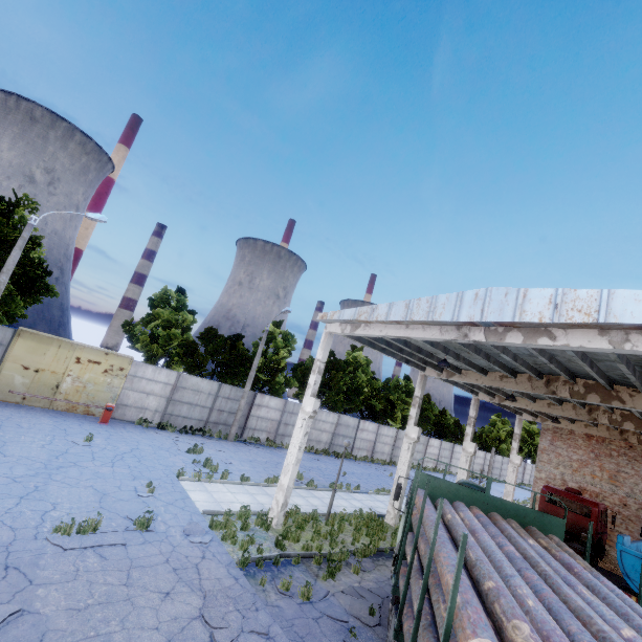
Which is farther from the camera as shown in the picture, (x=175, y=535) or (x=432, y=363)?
(x=432, y=363)

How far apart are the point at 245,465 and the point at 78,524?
35.5ft

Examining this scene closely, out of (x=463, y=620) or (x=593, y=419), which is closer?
(x=463, y=620)

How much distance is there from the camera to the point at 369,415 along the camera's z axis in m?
41.2

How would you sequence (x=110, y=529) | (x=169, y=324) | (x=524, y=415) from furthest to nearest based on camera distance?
(x=169, y=324), (x=524, y=415), (x=110, y=529)

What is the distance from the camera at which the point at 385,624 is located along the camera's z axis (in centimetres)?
853

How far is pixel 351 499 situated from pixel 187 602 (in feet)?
42.4

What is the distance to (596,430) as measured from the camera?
21662mm

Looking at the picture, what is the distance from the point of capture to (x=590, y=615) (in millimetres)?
3815

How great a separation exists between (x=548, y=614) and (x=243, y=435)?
24591 millimetres

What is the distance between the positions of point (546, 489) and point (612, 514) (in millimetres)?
4573

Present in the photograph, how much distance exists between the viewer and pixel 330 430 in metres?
30.9

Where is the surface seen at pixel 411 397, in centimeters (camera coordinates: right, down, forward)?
(1224, 1045, 4513)

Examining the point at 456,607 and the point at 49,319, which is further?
the point at 49,319

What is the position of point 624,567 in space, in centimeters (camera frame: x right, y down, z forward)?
(1102, 895, 1190)

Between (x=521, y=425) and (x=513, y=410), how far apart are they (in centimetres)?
191

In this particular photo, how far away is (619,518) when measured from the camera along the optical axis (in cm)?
1999

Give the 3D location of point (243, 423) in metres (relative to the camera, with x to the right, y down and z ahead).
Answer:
(-5.95, 7.97, 25.86)

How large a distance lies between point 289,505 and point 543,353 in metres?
12.0

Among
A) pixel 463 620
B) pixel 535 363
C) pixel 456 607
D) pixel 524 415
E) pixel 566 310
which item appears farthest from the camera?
pixel 524 415

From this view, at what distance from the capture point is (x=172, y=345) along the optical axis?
30.2m

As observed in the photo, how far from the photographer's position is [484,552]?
16.6 ft

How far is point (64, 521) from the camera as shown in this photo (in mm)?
9004
